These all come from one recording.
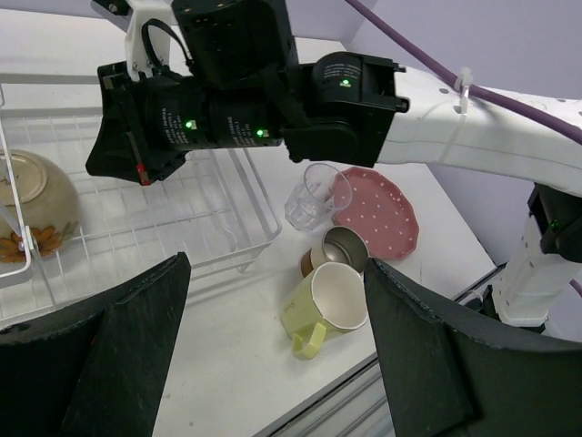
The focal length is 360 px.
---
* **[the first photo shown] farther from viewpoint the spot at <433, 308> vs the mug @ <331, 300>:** mug @ <331, 300>
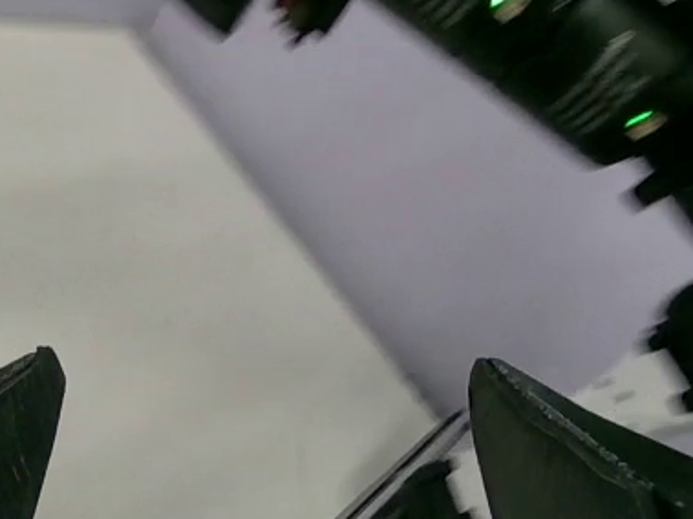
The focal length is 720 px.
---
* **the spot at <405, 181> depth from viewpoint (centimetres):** 89.8
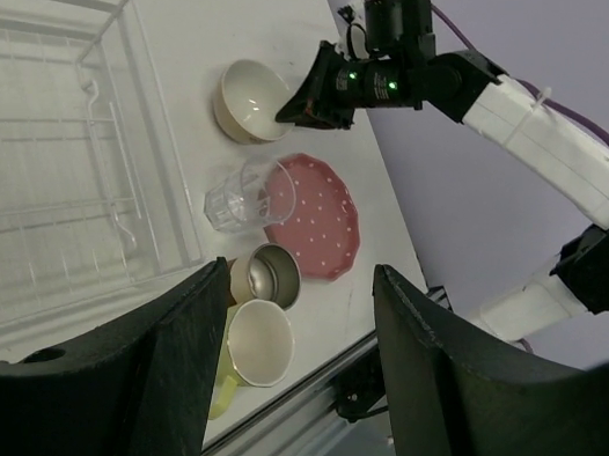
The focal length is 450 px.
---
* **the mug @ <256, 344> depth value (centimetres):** 47.8
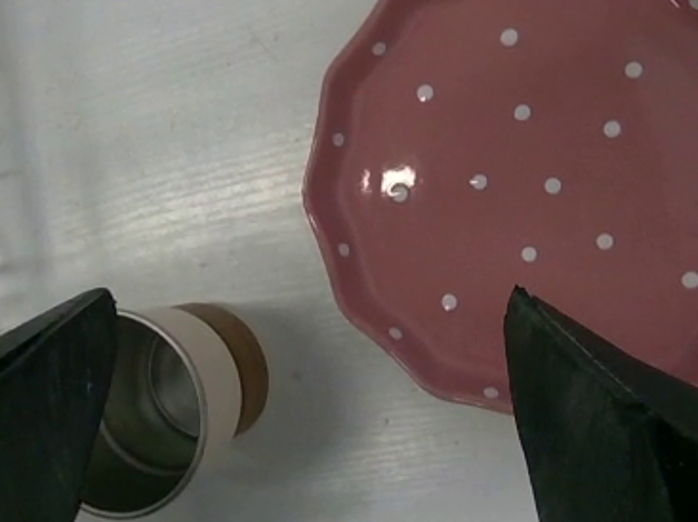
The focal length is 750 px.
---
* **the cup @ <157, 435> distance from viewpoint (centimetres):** 33.5
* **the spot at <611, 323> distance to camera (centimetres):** 29.9
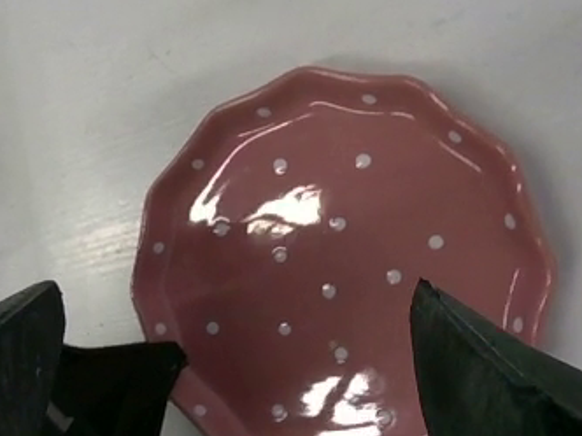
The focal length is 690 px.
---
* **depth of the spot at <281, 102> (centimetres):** 34.1
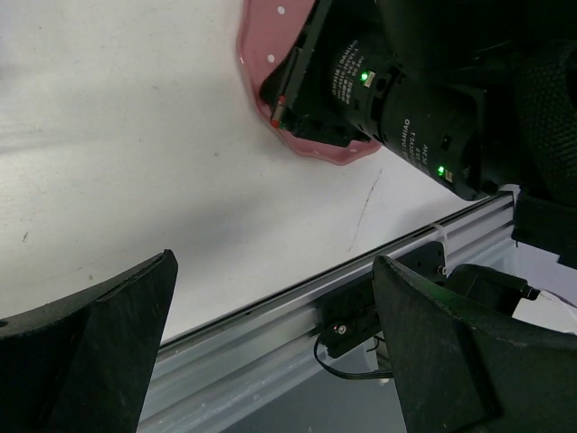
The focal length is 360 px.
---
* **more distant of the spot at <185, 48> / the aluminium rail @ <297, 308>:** aluminium rail @ <297, 308>
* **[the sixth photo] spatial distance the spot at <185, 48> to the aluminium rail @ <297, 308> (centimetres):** 25.3
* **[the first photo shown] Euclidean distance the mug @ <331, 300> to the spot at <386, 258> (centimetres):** 20.6
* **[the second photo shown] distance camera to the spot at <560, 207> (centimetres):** 81.5
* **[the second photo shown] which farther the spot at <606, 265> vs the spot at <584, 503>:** spot at <606, 265>
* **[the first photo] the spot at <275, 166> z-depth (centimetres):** 63.1
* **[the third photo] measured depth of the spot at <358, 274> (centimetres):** 75.4
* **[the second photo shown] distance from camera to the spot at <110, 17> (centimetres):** 97.8
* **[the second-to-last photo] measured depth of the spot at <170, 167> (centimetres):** 34.7
